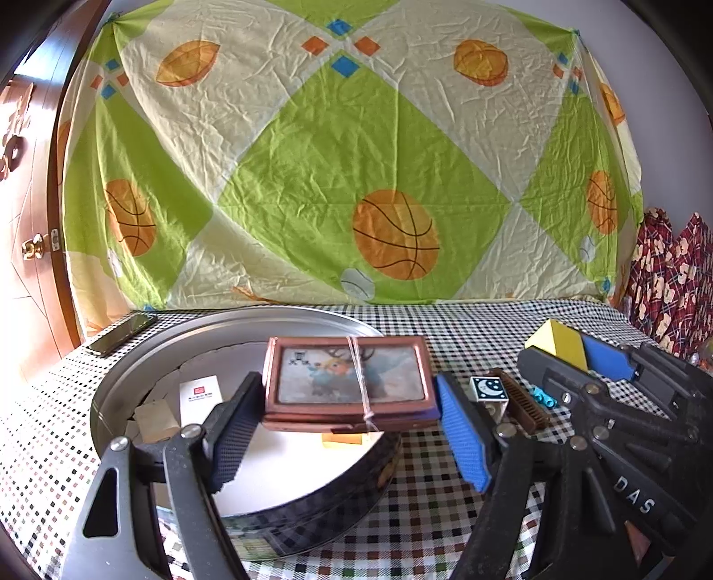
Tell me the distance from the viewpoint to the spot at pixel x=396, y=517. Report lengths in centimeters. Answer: 13.7 centimeters
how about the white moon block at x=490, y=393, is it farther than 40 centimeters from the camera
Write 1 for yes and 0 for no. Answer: 0
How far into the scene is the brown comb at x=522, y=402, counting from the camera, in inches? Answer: 8.7 inches
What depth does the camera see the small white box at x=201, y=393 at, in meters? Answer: 0.211 meters
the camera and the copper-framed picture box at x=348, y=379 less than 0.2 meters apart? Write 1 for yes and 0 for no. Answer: 1
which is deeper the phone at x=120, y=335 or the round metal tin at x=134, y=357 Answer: The phone
